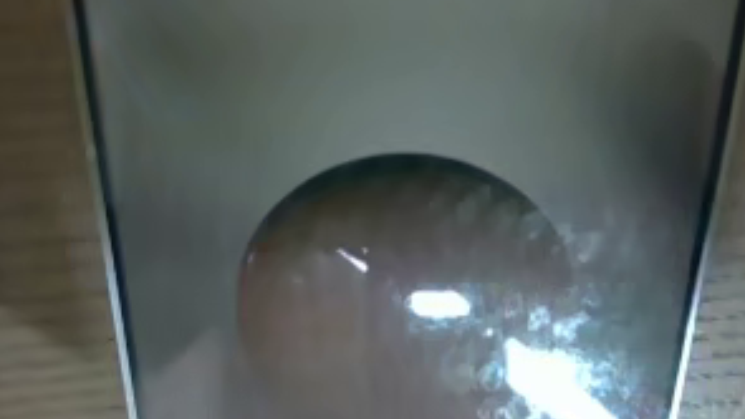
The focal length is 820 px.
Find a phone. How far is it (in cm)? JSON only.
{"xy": [410, 84], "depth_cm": 9.5}
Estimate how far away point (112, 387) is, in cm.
12.2
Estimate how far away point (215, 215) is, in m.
0.101
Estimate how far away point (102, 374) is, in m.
0.121
